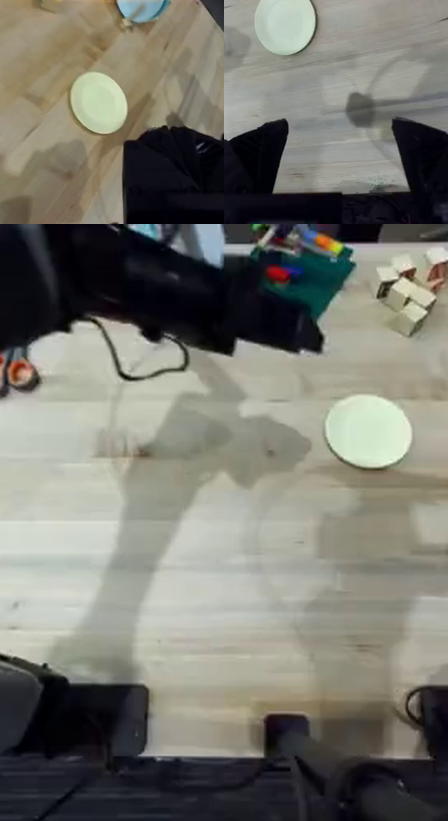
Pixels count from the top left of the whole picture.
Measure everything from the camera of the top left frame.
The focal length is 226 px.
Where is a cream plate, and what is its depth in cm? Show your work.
Location: (99, 102)
Edges: (75, 79), (121, 126)
Span in pixels = sqrt((121 - 75)^2 + (126 - 79)^2) = 66 px
Actual span: about 11.6 cm
Distance = focal length * actual span / span in pixels = 226 * 11.6 / 66 = 39.7 cm
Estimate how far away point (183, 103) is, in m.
0.554
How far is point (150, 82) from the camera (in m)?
0.507
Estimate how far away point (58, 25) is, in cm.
40.9
